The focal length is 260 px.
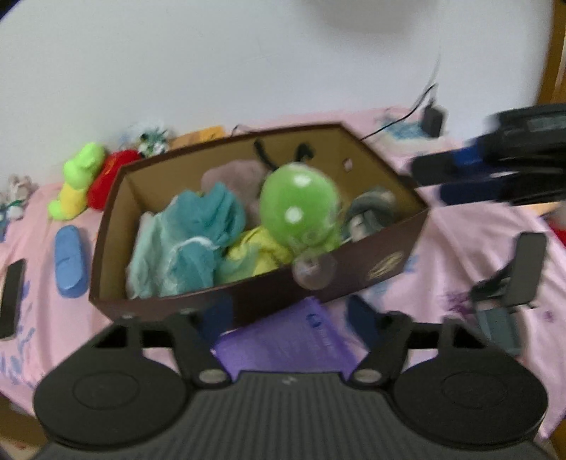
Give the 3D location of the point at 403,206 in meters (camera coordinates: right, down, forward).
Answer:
(0.123, -0.031, 0.272)

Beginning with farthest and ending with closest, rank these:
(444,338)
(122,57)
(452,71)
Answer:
(452,71)
(122,57)
(444,338)

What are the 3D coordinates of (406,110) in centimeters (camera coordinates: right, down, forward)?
(34.0, -36.8, 66.5)

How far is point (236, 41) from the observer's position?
433 mm

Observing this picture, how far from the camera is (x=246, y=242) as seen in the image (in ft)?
0.80

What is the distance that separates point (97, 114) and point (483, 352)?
0.68m

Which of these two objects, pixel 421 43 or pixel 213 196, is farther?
pixel 421 43

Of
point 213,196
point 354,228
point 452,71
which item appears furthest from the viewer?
point 452,71

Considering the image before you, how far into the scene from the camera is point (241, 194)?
0.917 ft

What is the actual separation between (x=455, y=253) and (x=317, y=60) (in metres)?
0.51

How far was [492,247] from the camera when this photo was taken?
0.33m

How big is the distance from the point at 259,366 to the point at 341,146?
0.32 m

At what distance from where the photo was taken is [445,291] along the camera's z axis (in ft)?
0.93

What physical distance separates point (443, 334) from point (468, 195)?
129 millimetres

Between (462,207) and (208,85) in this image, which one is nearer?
(462,207)

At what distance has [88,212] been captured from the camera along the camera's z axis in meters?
0.41

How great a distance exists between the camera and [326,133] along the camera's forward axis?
0.36 m

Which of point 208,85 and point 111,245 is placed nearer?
point 111,245

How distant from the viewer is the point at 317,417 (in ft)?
0.15

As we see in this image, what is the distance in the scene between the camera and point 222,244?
21.3cm

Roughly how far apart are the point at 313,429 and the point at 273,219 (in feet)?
0.62

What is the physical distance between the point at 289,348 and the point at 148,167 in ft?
0.92

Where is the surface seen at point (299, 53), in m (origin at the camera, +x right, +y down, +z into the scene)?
(0.017, -0.411, 0.493)
